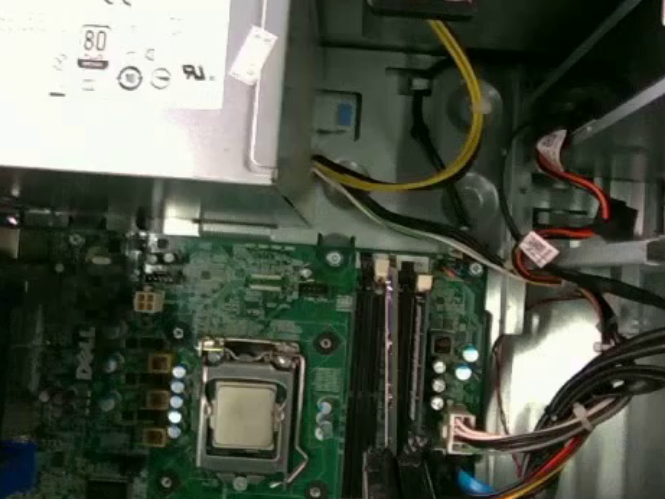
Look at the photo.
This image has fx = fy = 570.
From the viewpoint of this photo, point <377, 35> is 11.1 inches away.
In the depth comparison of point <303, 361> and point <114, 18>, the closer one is point <114, 18>.
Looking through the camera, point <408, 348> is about 11.2 inches away.
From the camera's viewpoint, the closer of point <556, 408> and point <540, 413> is point <556, 408>.
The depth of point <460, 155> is 11.1 inches.
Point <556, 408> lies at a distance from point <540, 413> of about 2.2 inches.
